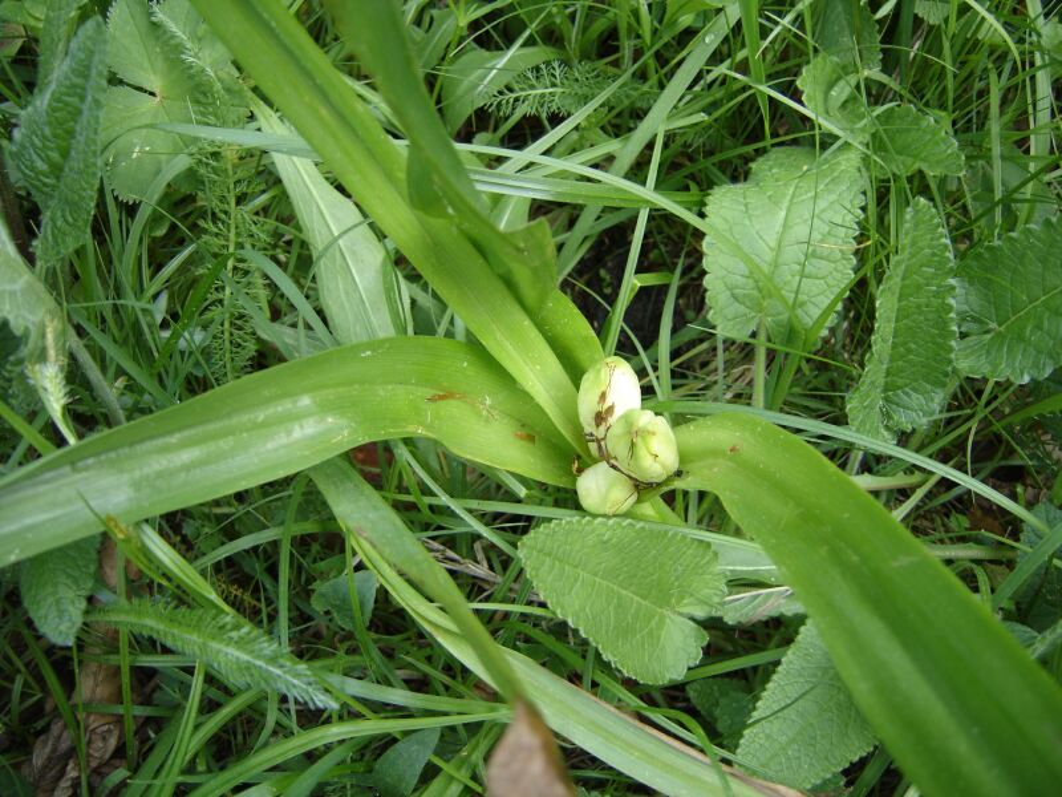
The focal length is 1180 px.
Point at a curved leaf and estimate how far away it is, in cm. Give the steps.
Pixel: (627, 590)
Opposite edges: (529, 534), (706, 635)
Size in pixels = √((706 - 529)² + (635 - 534)²) = 204 px
Physical size ≈ 5.7 cm
Depth = focal length · physical size / size in pixels = 1180 · 5.7 / 204 = 33.0 cm
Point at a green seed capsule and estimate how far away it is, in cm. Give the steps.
Pixel: (607, 397)
Opposite edges: (590, 440), (620, 359)
Size in pixels = √((620 - 590)² + (440 - 359)²) = 86 px
Physical size ≈ 2.4 cm
Depth = focal length · physical size / size in pixels = 1180 · 2.4 / 86 = 32.9 cm
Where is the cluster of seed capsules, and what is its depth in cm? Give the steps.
Pixel: (620, 440)
Opposite edges: (613, 357), (625, 510)
Size in pixels = √((625 - 613)² + (510 - 357)²) = 153 px
Physical size ≈ 4.3 cm
Depth = focal length · physical size / size in pixels = 1180 · 4.3 / 153 = 33.2 cm
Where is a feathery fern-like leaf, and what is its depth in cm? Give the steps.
Pixel: (222, 646)
Opposite edges: (97, 609), (333, 702)
Size in pixels = √((333 - 97)² + (702 - 609)²) = 254 px
Physical size ≈ 6.8 cm
Depth = focal length · physical size / size in pixels = 1180 · 6.8 / 254 = 31.6 cm
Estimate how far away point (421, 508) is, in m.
0.368
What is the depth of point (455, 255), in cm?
32.5
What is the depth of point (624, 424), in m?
0.323
